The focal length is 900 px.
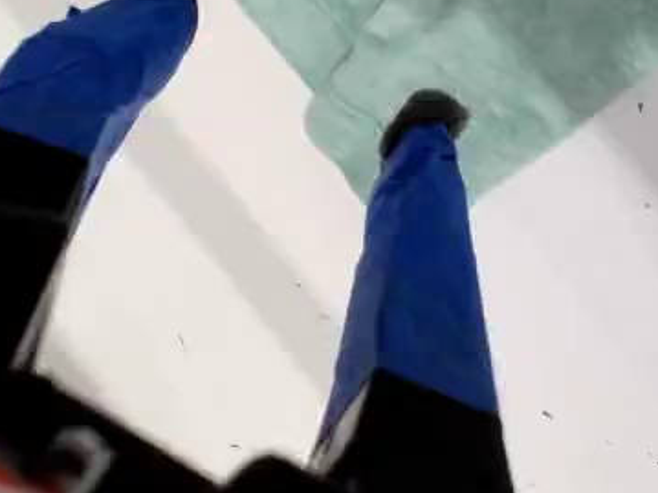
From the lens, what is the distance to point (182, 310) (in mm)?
356

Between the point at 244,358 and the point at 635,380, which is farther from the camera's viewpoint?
the point at 244,358

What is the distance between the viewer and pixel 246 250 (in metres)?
0.316

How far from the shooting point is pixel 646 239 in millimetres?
219

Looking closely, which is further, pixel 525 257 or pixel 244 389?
pixel 244 389

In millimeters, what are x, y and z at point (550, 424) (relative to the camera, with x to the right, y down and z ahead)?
(67, 54, 274)

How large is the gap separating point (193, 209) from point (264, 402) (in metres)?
0.085

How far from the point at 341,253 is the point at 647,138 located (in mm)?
115

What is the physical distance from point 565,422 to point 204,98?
0.150 m

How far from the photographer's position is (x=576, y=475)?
27.9 cm

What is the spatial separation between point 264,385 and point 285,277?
5.9 centimetres

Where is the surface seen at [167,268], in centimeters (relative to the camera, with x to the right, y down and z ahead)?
(-6.1, 0.8, 34.7)

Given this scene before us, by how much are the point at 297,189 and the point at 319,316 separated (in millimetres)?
50

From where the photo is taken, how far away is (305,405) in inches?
13.57

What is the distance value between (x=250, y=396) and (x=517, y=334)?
5.36 inches

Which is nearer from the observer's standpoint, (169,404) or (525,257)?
(525,257)

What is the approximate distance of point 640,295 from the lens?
0.752 feet

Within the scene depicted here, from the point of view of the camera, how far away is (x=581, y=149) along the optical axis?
21.4 cm

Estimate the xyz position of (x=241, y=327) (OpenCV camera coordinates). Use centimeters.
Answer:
(-3.3, 3.0, 34.1)

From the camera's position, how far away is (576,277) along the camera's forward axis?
237 millimetres

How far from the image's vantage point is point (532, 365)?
10.42 inches
